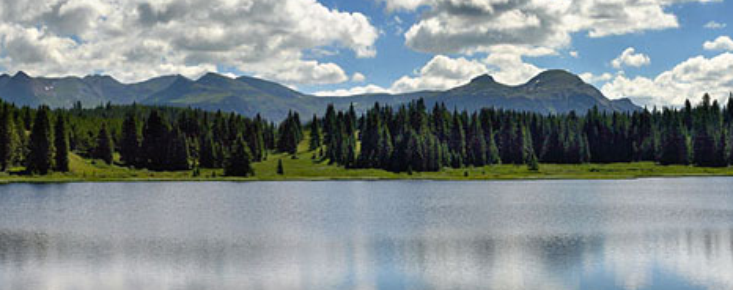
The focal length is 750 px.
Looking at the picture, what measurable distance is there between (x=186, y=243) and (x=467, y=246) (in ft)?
62.6

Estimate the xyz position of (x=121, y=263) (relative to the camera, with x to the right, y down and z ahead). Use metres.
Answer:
(-13.62, 6.61, 41.03)

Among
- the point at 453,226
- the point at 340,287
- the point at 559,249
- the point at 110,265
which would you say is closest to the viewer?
the point at 340,287

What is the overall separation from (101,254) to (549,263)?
1041 inches

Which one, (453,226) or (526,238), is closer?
(526,238)

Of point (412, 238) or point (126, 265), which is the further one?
point (412, 238)

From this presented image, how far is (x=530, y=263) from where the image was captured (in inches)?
1657

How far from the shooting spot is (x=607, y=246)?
165 ft

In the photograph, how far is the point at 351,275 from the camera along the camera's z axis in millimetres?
37801

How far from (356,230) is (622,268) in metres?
24.1

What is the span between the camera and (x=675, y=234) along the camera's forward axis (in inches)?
2301

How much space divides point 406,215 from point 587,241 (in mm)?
26883

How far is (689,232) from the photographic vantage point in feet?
195

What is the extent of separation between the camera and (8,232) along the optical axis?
57697 millimetres

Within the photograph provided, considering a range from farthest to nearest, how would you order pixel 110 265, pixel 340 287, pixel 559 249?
pixel 559 249, pixel 110 265, pixel 340 287

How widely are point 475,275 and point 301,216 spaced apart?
126 feet

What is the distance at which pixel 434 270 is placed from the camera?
130 feet

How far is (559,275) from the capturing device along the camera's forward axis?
38389mm

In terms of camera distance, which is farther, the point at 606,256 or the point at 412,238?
the point at 412,238

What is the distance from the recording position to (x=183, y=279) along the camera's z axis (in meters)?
36.1

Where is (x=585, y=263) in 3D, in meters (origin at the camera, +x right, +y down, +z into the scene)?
(12.06, 6.57, 42.37)

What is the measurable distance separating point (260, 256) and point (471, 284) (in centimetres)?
1444

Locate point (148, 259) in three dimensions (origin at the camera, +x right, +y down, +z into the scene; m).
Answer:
(-12.69, 6.64, 43.00)
